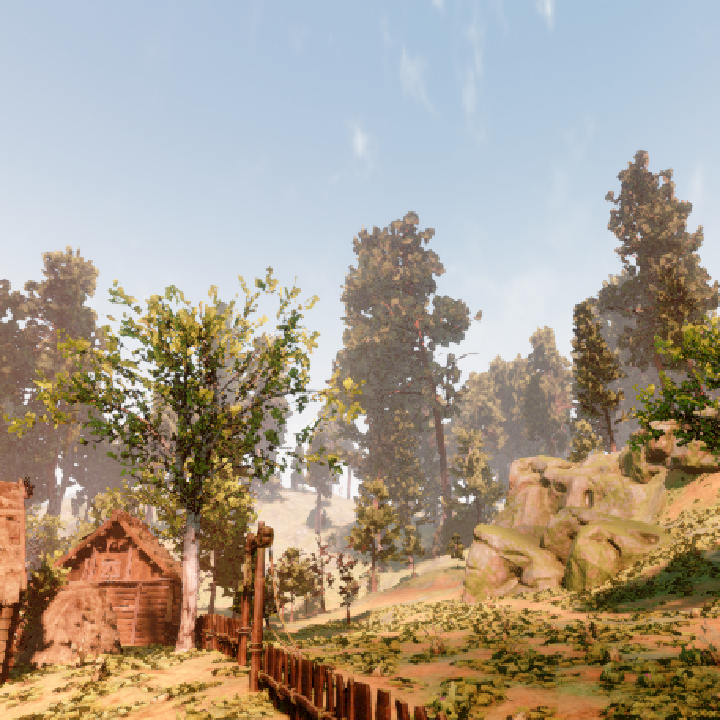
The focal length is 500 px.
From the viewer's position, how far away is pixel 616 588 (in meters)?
23.3

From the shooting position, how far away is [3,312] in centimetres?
7609

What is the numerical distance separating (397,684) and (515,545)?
23357mm

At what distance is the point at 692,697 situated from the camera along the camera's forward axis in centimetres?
749

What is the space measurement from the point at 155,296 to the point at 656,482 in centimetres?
3488

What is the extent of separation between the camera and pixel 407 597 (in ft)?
135

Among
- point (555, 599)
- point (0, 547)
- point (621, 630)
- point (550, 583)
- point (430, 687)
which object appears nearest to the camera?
point (430, 687)

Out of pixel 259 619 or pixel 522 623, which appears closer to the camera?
pixel 259 619

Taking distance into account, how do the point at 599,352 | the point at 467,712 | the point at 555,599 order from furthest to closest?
the point at 599,352
the point at 555,599
the point at 467,712

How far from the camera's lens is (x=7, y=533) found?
67.2 ft

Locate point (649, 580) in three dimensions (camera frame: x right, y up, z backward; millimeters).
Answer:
(13774, -10497, -21855)

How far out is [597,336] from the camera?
50717 millimetres

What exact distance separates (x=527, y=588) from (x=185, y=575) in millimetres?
20423

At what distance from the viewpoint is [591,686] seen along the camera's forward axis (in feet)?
29.4

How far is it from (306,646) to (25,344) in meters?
80.9

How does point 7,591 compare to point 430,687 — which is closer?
point 430,687

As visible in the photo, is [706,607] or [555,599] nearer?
[706,607]

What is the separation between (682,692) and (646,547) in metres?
22.1

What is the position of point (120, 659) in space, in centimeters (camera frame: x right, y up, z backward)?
(-815, -1037, -1696)

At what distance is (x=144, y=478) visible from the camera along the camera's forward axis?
139ft

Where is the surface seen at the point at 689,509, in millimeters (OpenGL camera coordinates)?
(21125, -9652, -29809)

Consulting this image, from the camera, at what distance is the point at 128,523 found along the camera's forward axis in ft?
110

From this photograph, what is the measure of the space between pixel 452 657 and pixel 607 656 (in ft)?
13.7
